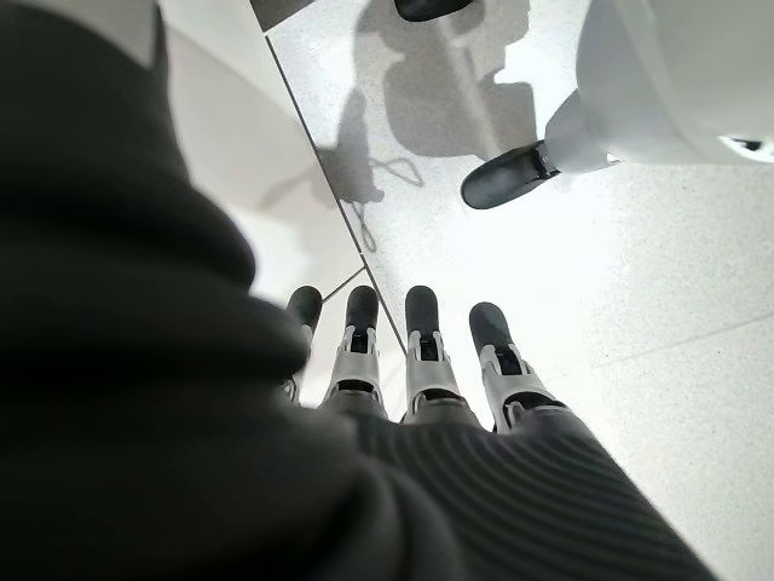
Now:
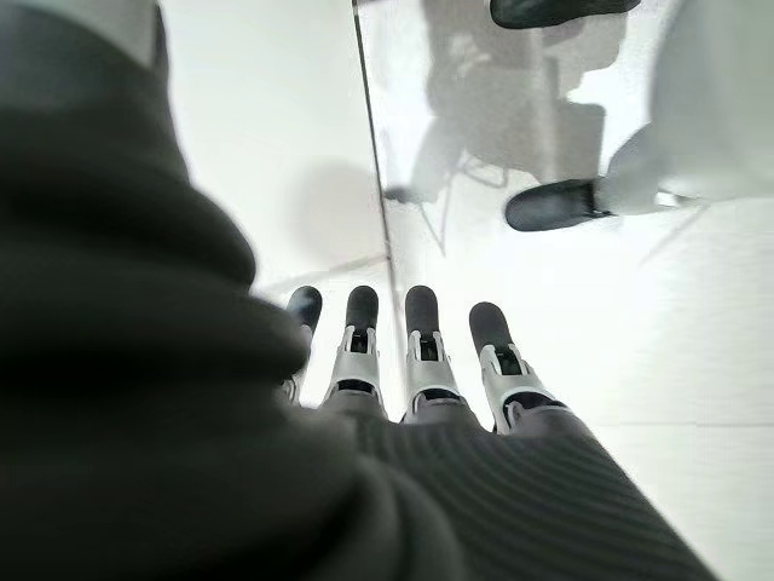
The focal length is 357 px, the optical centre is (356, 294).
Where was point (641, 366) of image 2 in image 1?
[620, 306]
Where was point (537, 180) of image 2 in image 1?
[482, 158]
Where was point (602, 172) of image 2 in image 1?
[541, 136]
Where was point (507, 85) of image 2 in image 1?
[430, 74]
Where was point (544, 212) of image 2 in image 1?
[498, 186]
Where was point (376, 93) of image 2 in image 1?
[307, 109]
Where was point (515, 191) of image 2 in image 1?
[465, 173]
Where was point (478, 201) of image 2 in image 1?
[433, 189]
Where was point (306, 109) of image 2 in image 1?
[246, 141]
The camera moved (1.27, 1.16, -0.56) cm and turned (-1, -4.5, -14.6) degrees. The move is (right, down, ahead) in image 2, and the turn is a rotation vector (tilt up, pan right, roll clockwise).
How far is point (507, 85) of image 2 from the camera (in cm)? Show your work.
In image 1: (430, 74)
Lens distortion: small
With the camera's turn undone = (430, 74) rotated by (1, 4.5, 14.6) degrees = (517, 90)
Shift in x = 517 - 507 = 10 px
Pixels from centre = 517 - 356 = 161 px
Depth = (focal length * move right - pixels from centre * move ahead) / shift = (357 * 1.27 - 161 * (-0.56)) / 10 = (453.39 - (-90.16)) / 10 = 543.55 / 10 = 54.4 cm
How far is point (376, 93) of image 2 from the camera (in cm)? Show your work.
In image 1: (307, 109)
Lens distortion: small
With the camera's turn undone = (307, 109) rotated by (1, 4.5, 14.6) degrees = (384, 99)
Shift in x = 384 - 376 = 8 px, too small to triangulate
Estimated depth ~ 59.4 cm
